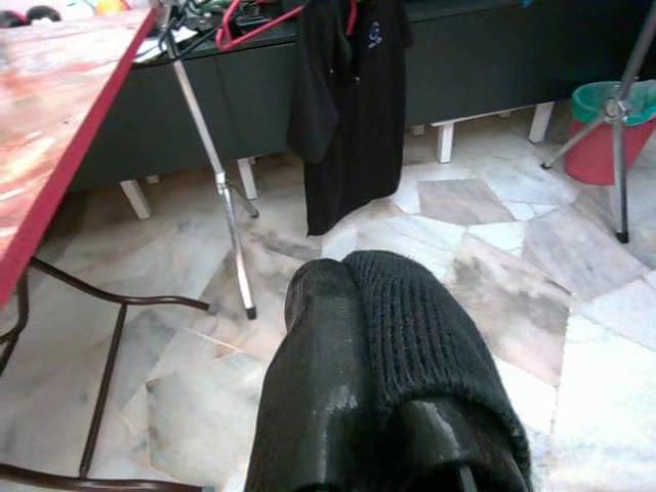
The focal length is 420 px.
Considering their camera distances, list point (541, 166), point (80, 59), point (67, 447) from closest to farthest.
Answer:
1. point (80, 59)
2. point (67, 447)
3. point (541, 166)

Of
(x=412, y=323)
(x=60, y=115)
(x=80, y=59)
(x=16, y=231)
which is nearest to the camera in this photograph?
(x=412, y=323)

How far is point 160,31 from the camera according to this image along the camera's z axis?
2.605 ft

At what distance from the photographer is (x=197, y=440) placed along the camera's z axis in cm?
85.2

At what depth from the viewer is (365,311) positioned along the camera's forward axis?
0.070m

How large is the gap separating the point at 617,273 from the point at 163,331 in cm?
114.5

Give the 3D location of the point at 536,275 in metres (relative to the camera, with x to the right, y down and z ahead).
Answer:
(0.526, 0.071, 1.053)

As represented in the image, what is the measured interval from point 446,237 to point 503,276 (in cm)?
20.1

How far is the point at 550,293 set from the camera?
1.007 m

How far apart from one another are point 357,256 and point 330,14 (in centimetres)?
82.6

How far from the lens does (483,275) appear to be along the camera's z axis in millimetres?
1078

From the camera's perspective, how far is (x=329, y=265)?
0.086 metres

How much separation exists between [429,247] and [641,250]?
0.531 meters

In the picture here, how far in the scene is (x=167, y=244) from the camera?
127.6cm

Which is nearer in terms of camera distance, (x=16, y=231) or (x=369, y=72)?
(x=16, y=231)

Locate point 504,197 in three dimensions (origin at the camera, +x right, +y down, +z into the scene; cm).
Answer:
(54.1, -15.5, 128.2)

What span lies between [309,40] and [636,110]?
93.8cm

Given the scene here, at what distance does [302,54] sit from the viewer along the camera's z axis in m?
0.783

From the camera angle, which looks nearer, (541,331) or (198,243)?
(541,331)

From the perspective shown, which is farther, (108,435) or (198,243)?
(198,243)

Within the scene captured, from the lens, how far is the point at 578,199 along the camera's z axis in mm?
1228

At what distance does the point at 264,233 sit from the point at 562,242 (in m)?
0.849

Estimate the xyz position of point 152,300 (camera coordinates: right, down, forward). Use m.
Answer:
(-0.430, 0.129, 0.993)
